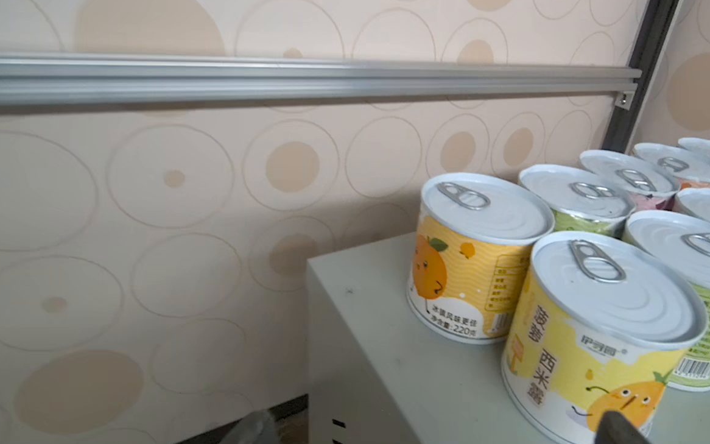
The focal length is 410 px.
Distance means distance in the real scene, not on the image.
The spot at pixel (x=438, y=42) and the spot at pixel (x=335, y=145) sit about 16.4 cm from each other.
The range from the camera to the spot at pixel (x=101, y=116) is 38.9 cm.
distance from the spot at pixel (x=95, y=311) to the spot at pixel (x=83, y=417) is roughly 13.3 cm
